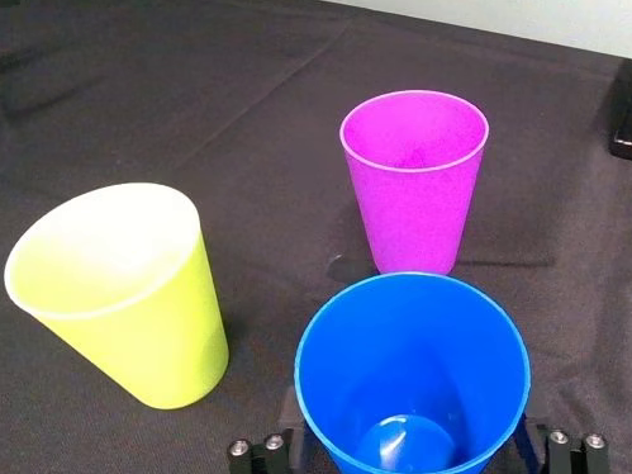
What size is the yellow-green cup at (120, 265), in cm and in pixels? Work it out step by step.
Physical size ≈ 8.7 cm
Edges: (50, 211), (227, 348)
Size in the image = √((227 - 50)² + (348 - 211)²) = 224 px
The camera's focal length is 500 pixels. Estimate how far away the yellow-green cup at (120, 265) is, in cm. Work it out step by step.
Distance = focal length · physical size / size in the image = 500 · 8.7 / 224 = 19.4 cm
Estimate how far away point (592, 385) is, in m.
0.218
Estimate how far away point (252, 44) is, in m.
0.466
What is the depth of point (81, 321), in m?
0.149
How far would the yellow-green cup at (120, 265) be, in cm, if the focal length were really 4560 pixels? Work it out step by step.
Distance = focal length · physical size / size in the image = 4560 · 8.7 / 224 = 177.1 cm
